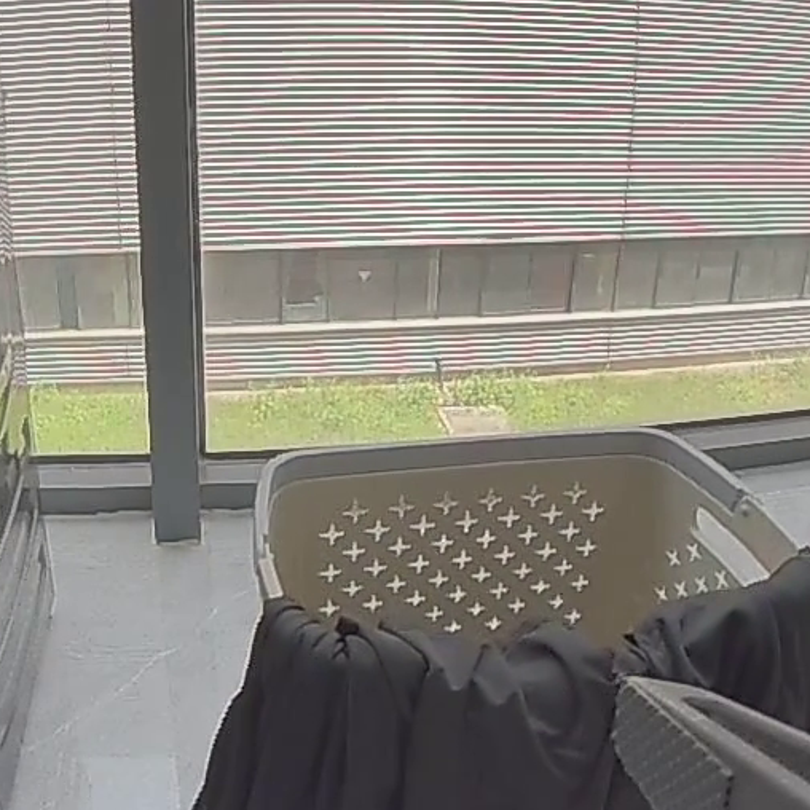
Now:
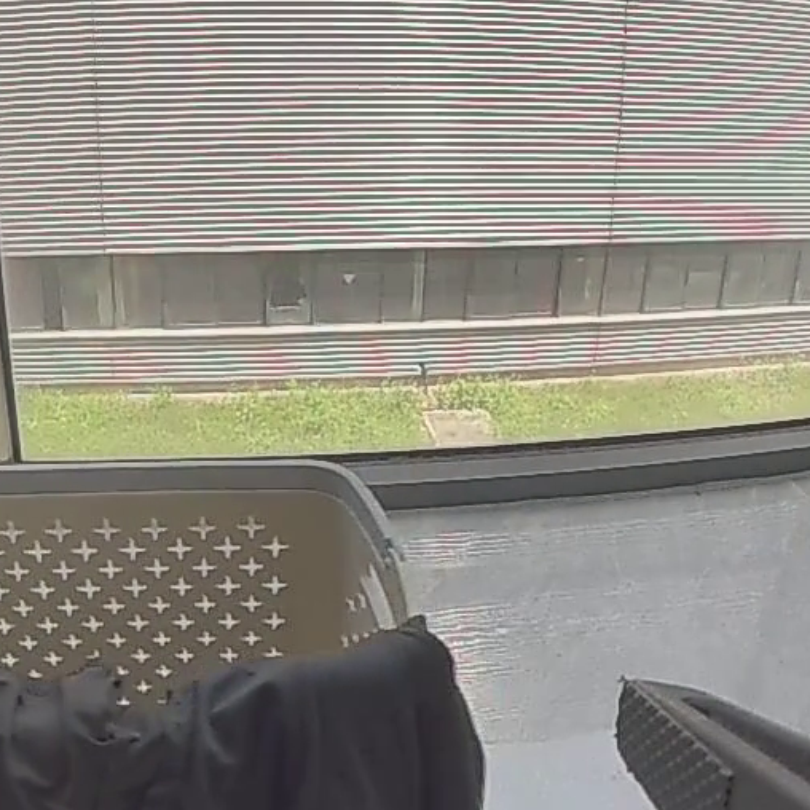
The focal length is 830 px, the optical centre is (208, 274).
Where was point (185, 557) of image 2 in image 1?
[513, 526]
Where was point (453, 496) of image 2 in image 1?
hidden
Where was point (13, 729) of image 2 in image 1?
[520, 685]
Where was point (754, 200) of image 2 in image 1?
out of view
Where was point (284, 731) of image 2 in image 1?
[750, 654]
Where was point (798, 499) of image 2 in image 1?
out of view
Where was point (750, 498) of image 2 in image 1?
out of view
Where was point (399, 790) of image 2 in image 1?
out of view
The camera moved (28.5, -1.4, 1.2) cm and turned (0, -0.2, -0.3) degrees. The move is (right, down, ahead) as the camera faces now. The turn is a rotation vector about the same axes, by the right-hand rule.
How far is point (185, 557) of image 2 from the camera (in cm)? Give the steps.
Same point in image 1: (513, 526)
Lens distortion: too large to triangulate
Depth: about 67.4 cm
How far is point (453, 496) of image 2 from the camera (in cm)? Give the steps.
Same point in image 1: hidden, so can't triangulate
Depth: about 119.6 cm
